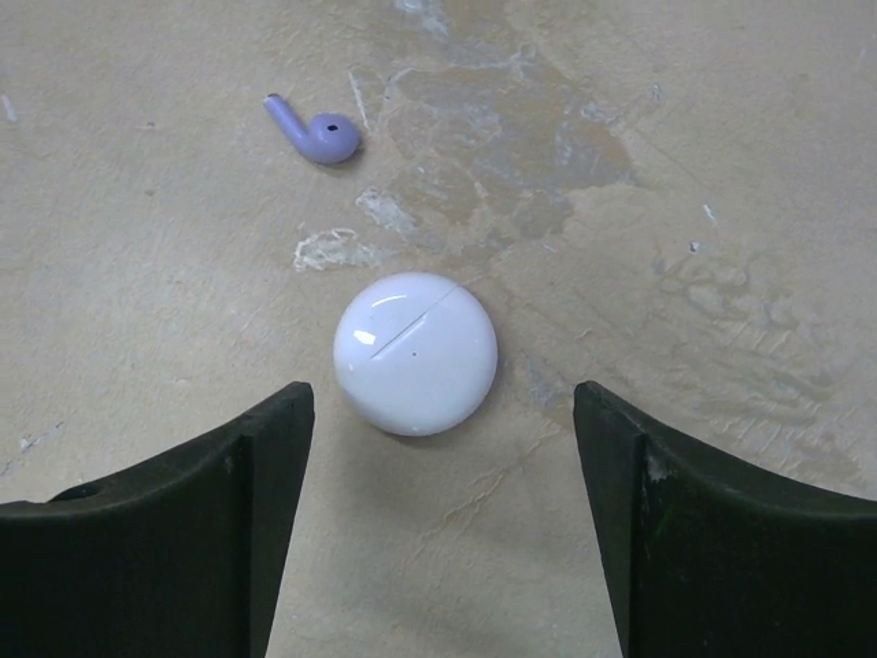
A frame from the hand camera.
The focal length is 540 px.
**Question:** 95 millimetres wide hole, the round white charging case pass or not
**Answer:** yes

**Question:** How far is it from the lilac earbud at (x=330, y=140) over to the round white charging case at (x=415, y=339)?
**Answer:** 68 millimetres

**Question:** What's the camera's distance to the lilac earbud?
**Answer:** 167 millimetres

